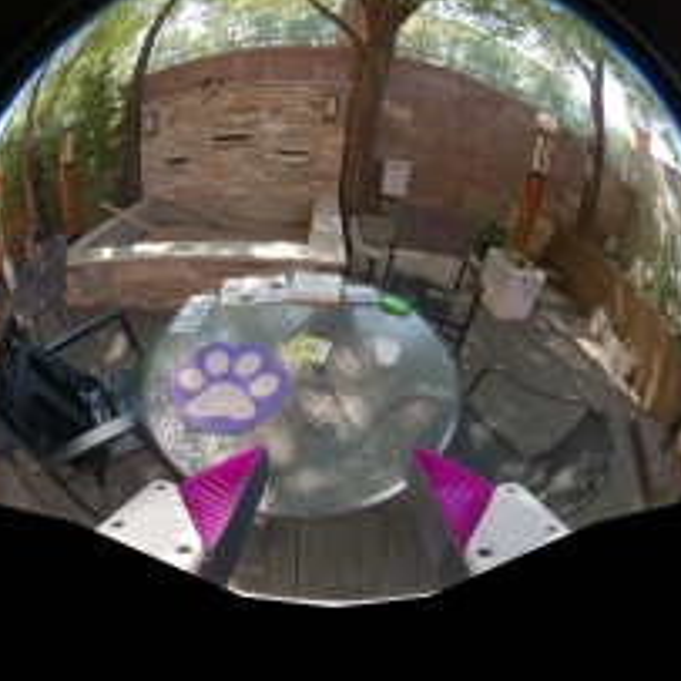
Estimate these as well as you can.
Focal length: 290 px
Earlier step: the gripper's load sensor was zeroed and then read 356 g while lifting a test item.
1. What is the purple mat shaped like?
The purple mat is shaped like a paw print.
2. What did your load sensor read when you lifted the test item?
The load sensor read 356 g.
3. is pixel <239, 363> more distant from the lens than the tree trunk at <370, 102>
no
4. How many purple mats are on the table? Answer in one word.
One
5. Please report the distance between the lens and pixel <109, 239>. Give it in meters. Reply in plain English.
It's 2.16 m away.
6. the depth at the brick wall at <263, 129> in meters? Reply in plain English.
Maybe 2.56 m.
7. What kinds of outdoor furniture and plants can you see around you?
Table, chairs, trees, bamboo-like greenery, planter
